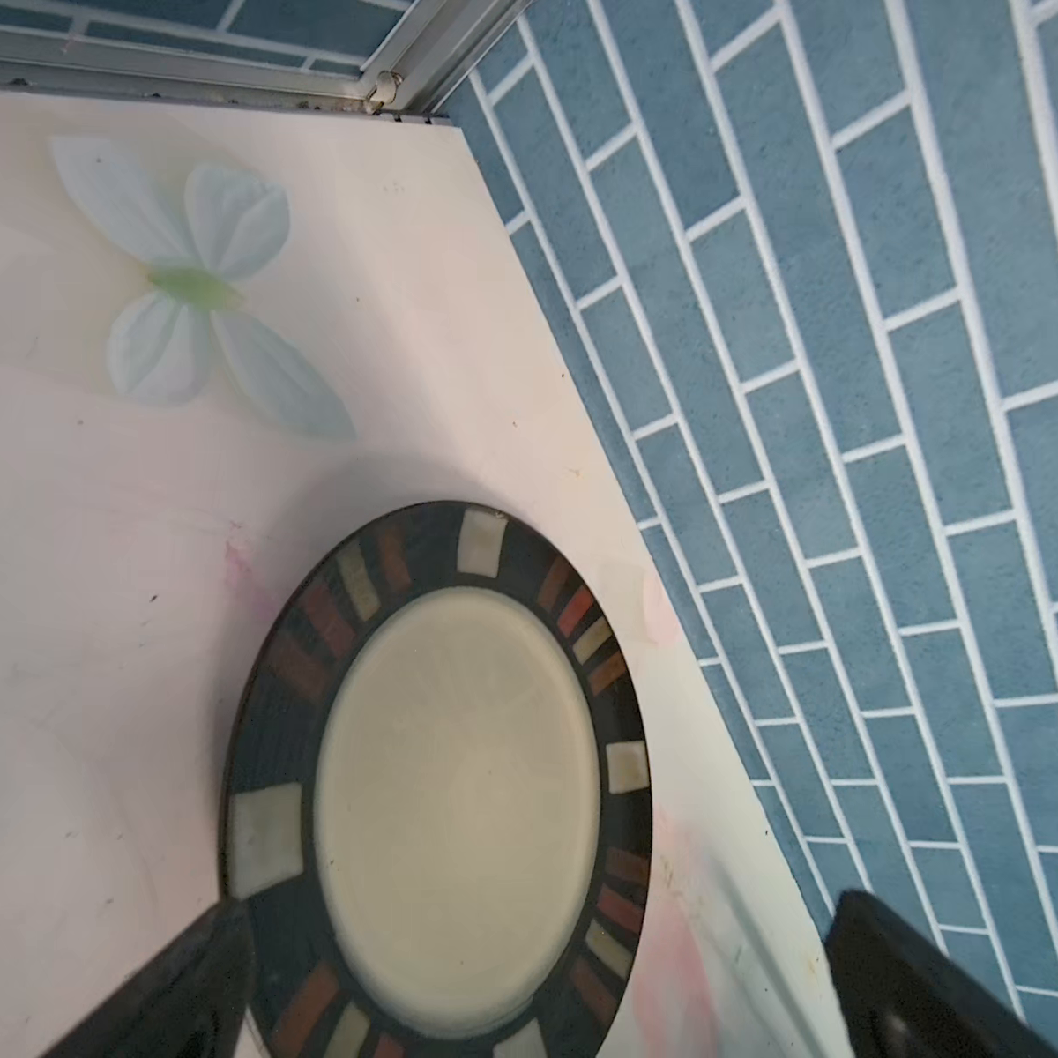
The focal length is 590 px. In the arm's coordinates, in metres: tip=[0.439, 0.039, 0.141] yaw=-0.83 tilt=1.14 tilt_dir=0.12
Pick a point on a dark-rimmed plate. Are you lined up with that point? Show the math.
Dark-rimmed plate: pixel (457, 796)
Spot straight below the gripper: (174, 882)
Gap right in the image ≈ 0.095 m
Gap up in the image ≈ 0.023 m
Image right, in the arm's axes = (cos(yaw), sin(yaw)) = (cos(-0.83), sin(-0.83)) = (0.675, -0.738)
Image up, in the arm's axes = (-sin(yaw), cos(yaw)) = (0.738, 0.675)
Move = gap right · image right + gap up · image up = 0.095 · (0.675, -0.738) + 0.023 · (0.738, 0.675) = (0.081, -0.055) m
Goal = tip + move = (0.439, 0.039) + (0.081, -0.055) = (0.520, -0.016) m
Distance to move = √(0.081² + (-0.055)²) = 0.098 m
Lined up (within 0.02 m)? 0.098 ≥ 0.02, so no
